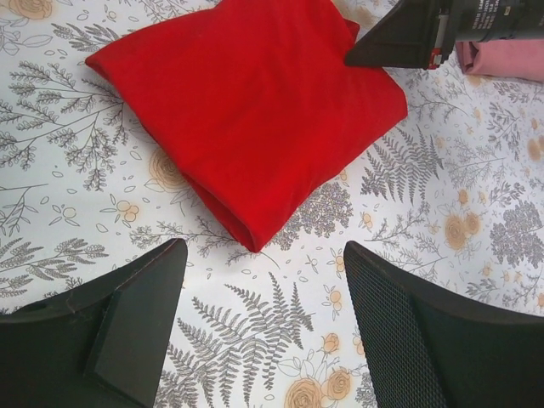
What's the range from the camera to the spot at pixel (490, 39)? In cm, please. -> 32.4 centimeters
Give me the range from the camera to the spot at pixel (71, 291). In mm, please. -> 87 millimeters
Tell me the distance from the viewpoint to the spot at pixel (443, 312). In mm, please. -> 70 millimeters
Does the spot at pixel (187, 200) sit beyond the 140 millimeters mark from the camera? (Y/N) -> Y
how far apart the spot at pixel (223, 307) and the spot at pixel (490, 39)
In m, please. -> 0.360 meters
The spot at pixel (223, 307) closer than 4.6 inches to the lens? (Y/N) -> N
